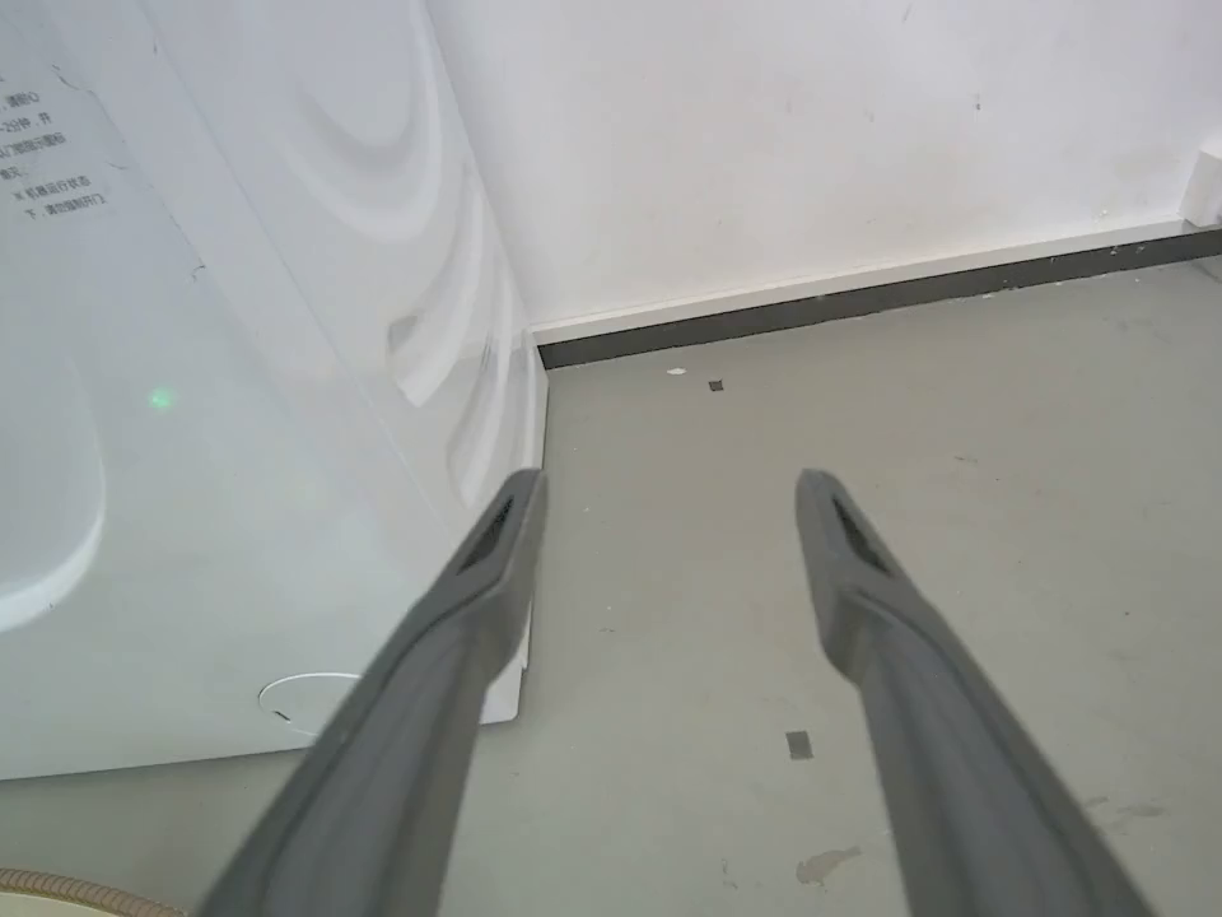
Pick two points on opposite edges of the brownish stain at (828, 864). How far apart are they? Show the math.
Physical span ≈ 4.5 cm
Opposite edges: (799, 879), (859, 849)
Span in pixels = √((859 - 799)² + (879 - 849)²) = 67 px
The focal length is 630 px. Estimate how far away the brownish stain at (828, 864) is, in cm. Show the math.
Depth = focal length · physical span / span in pixels = 630 · 4.5 / 67 = 42.3 cm
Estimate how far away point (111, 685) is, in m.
0.410
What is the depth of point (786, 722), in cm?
48.8
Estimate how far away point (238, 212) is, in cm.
24.7
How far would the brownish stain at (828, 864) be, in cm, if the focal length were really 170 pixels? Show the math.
Depth = focal length · physical span / span in pixels = 170 · 4.5 / 67 = 11.4 cm
